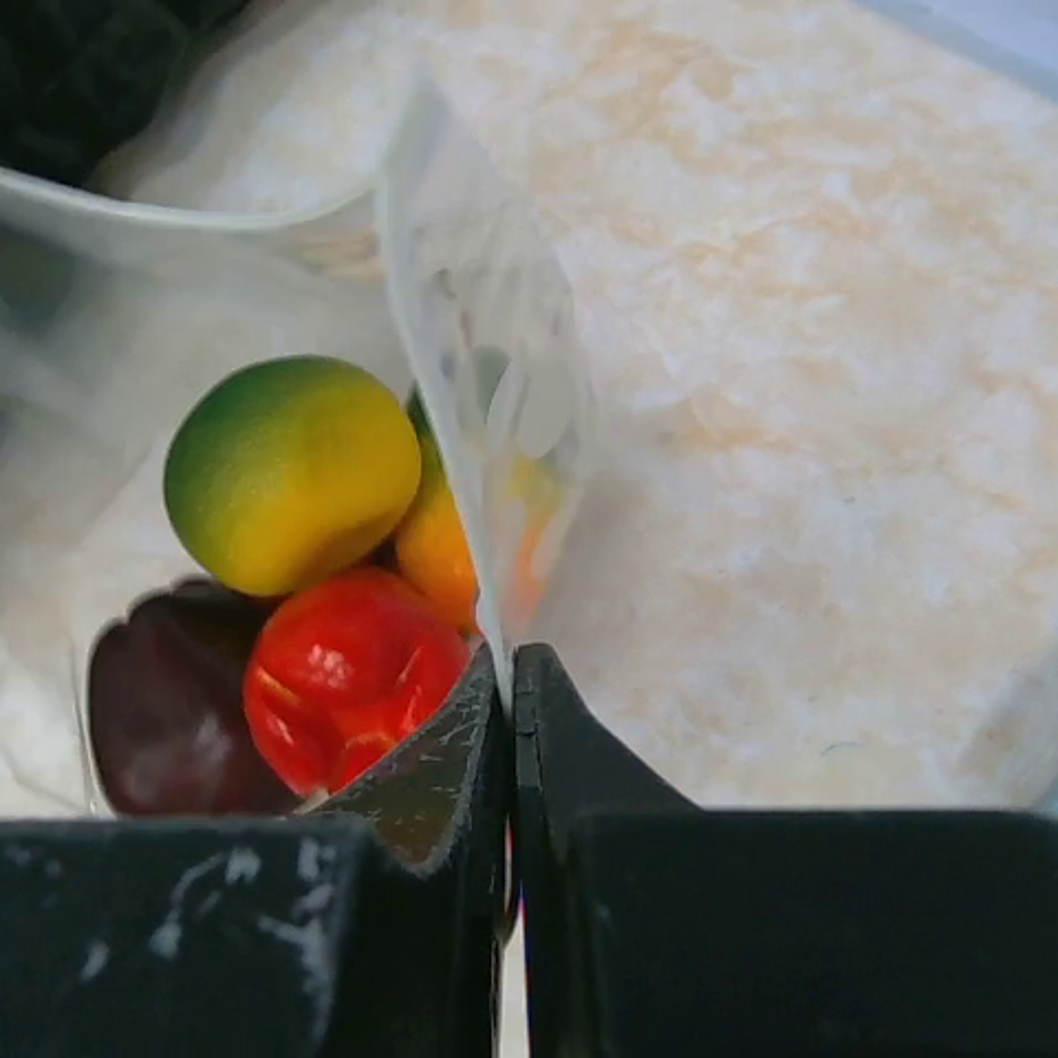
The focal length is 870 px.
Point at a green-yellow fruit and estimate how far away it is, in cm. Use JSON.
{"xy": [292, 472], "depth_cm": 23.5}
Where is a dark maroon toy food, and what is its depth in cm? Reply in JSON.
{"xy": [170, 739], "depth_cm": 23.7}
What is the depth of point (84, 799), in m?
0.36
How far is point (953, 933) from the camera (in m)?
0.03
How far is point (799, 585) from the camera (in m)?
0.38
